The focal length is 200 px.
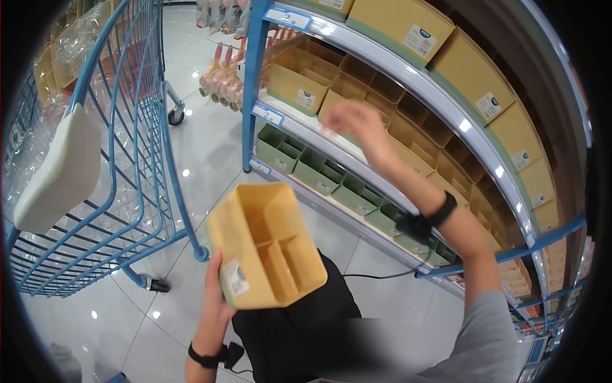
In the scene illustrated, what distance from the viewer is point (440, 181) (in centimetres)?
39.6

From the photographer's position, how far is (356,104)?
27.5 centimetres

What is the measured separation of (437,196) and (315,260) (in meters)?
0.20

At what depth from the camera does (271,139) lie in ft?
2.20

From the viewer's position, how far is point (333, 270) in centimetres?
41.7

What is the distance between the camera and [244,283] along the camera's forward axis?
0.23m

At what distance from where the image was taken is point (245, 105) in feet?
1.58

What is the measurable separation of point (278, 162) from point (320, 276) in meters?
0.50

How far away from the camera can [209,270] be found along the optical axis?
9.85 inches

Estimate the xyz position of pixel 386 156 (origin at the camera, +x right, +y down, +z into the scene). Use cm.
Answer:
(11.5, -4.8, 24.5)

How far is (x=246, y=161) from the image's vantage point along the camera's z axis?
74.1 cm

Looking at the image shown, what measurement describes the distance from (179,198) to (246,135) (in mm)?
291

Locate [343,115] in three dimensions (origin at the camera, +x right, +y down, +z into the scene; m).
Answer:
(0.061, -0.112, 0.265)

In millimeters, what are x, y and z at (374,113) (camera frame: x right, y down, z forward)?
(107, -115, 257)

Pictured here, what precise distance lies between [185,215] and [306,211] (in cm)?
49.4

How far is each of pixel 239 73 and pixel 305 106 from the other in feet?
0.64

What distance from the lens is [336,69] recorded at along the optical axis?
449mm

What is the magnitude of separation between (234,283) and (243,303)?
0.03 meters
